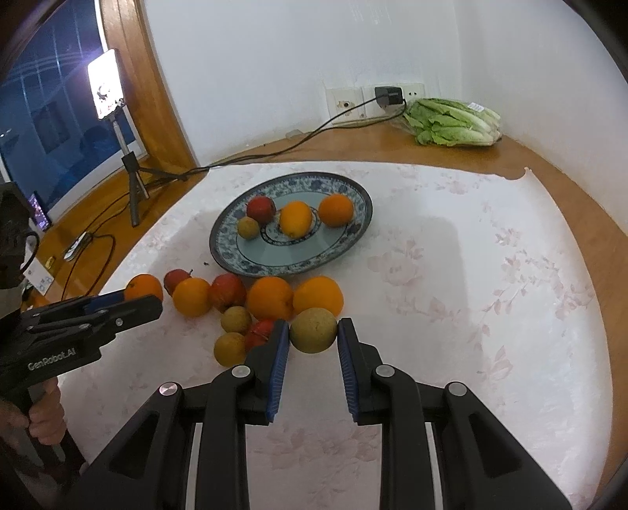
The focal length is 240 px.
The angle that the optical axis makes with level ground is 45°.
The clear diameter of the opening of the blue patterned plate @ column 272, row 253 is 16.1 centimetres.
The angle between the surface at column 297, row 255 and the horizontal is 3°.
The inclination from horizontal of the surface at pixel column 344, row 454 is 0°.
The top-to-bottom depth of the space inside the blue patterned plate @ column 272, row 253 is 1.4 centimetres.
